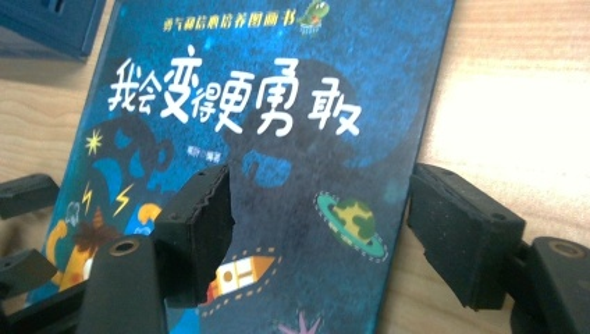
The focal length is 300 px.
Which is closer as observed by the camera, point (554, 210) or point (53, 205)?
point (554, 210)

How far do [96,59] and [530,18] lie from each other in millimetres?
260

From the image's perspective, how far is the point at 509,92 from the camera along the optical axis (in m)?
0.098

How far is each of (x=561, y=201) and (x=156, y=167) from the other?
0.167 metres

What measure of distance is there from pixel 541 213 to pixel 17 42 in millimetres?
323

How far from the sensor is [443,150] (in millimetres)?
105

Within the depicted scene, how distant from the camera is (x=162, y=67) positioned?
0.564 feet

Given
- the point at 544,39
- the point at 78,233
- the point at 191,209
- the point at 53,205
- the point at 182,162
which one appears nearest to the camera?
the point at 191,209

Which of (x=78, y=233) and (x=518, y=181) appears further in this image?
(x=78, y=233)

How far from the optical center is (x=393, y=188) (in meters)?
0.101

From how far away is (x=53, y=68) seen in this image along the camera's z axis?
255mm

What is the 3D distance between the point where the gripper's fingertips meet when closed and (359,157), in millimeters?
18

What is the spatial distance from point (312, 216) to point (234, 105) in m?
0.065

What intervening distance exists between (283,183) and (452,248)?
0.219 ft

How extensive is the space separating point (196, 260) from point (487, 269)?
6.5 cm

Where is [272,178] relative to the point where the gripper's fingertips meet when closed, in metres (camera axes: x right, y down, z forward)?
(-0.018, -0.002, 0.012)

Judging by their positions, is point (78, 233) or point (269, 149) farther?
point (78, 233)

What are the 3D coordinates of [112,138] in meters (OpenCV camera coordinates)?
(-0.112, -0.017, 0.184)

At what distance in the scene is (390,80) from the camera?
0.356 feet

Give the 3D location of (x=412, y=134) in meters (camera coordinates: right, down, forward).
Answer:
(0.040, -0.011, 0.101)

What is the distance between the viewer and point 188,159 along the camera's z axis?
0.490 feet

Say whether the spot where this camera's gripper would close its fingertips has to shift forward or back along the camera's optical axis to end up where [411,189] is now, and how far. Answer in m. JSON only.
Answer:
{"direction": "back", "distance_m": 0.018}

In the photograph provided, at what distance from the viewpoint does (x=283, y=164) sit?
12.3cm

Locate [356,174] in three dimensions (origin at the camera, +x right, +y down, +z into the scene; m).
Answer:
(0.022, 0.003, 0.108)

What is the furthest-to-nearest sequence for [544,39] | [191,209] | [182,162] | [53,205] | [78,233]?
[53,205], [78,233], [182,162], [544,39], [191,209]

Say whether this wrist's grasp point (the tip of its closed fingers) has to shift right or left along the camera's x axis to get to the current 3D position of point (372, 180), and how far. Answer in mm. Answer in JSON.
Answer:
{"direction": "right", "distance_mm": 18}

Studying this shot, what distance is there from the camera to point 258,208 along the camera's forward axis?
12.5 centimetres
